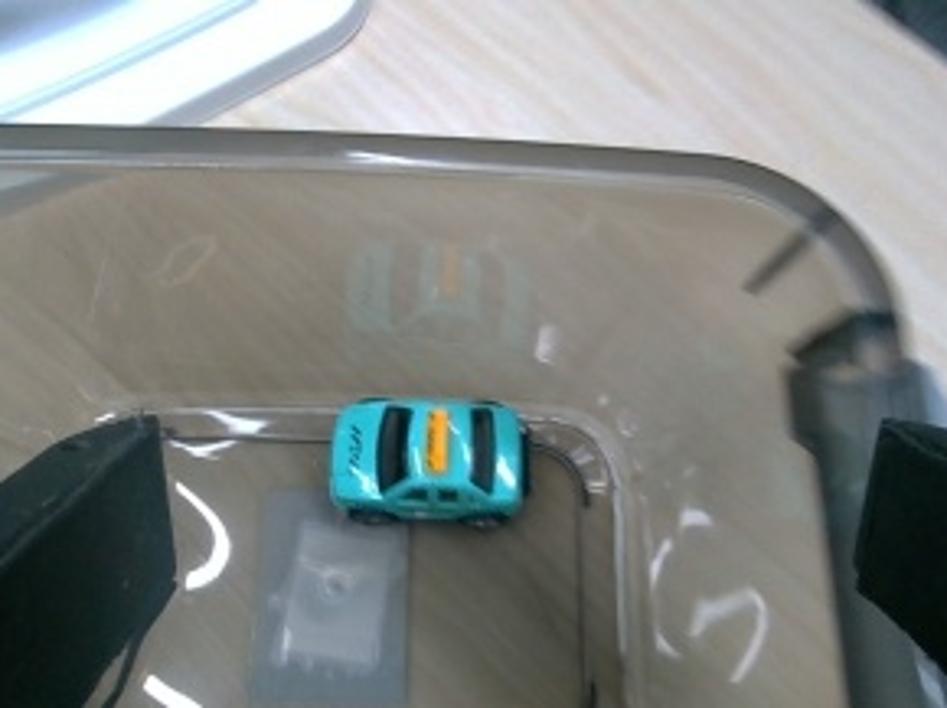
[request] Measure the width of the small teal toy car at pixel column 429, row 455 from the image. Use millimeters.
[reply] 38 millimeters
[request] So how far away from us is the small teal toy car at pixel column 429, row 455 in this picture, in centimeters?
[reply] 21.7 centimeters
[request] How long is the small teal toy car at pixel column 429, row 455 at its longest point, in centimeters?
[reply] 6.3 centimeters
